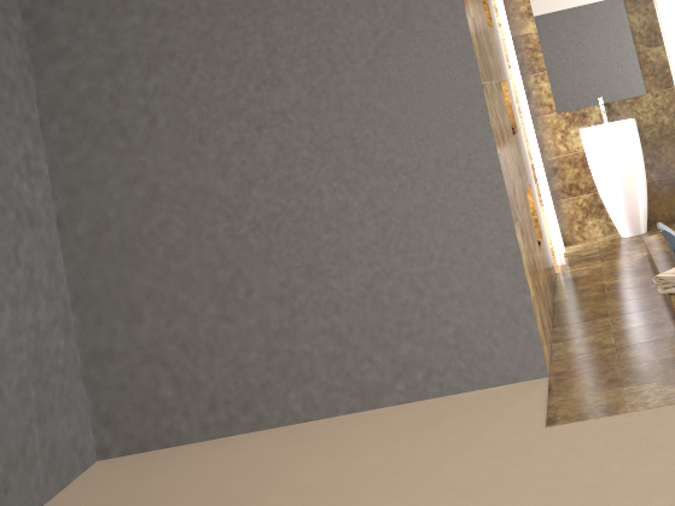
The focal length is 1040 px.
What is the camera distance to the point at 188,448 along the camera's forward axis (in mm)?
5663

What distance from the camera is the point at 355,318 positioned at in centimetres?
546

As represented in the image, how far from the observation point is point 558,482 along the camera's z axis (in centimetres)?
400

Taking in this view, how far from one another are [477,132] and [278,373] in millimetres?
1558

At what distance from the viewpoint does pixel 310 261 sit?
5459mm

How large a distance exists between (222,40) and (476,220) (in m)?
1.58

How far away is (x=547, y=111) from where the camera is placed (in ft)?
28.9

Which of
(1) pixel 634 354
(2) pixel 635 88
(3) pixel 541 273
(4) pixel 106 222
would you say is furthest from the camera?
(2) pixel 635 88

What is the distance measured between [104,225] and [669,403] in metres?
2.91

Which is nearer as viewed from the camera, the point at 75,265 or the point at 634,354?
the point at 634,354

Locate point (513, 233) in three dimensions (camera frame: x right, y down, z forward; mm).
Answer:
(859, -91, 5218)

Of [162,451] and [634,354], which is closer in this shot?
[634,354]

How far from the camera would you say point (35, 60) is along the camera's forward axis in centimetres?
561

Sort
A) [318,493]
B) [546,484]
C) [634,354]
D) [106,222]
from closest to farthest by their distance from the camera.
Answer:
[546,484] < [318,493] < [634,354] < [106,222]

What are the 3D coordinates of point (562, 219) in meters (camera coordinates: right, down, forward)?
(1.88, -0.27, 8.92)

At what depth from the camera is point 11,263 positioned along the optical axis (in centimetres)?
527

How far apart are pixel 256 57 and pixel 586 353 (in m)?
2.24

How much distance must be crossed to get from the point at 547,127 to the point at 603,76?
0.64 meters

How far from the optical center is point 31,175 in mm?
5530

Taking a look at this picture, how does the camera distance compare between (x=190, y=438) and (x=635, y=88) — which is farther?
(x=635, y=88)

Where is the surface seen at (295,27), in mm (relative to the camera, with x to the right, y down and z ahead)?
(-225, -1127, 5282)

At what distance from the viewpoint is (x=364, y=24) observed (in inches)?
205

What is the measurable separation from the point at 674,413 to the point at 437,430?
3.47ft
